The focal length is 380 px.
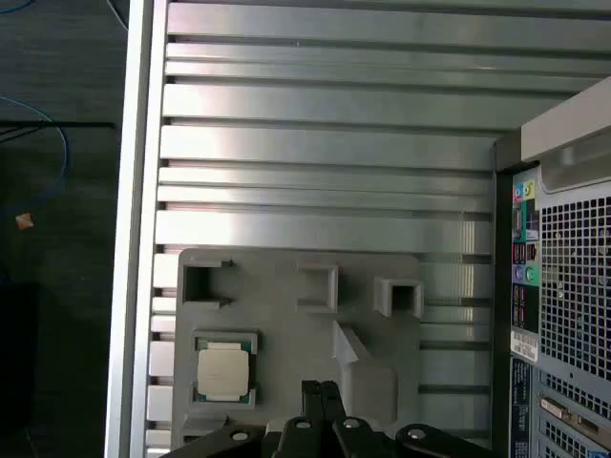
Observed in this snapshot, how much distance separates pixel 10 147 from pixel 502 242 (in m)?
1.445

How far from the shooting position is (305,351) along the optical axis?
33.6 centimetres

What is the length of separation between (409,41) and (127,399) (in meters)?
0.422

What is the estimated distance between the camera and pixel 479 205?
34.9 centimetres

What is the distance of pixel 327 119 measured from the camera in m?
0.350

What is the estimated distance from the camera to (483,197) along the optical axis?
1.147 ft

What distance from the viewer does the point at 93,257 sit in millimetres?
1184

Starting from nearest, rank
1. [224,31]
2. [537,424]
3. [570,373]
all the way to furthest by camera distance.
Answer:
[570,373] < [537,424] < [224,31]

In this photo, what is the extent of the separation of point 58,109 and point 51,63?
0.508 feet

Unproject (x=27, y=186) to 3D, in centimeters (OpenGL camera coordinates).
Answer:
(-89.1, 15.1, -119.2)

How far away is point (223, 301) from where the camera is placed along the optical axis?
1.033ft

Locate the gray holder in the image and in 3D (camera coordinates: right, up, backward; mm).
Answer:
(286, 335), at (-17, -91, -336)

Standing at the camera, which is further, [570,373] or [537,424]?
[537,424]

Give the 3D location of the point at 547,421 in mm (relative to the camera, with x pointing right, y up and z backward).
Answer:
(196, -152, -303)

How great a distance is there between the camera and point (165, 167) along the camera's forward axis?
353 mm

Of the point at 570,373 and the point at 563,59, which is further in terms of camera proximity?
the point at 563,59

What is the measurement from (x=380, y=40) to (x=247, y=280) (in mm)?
256

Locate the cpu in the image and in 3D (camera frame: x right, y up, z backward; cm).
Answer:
(224, 371), at (-6.9, -11.7, -31.9)

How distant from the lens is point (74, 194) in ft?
3.917
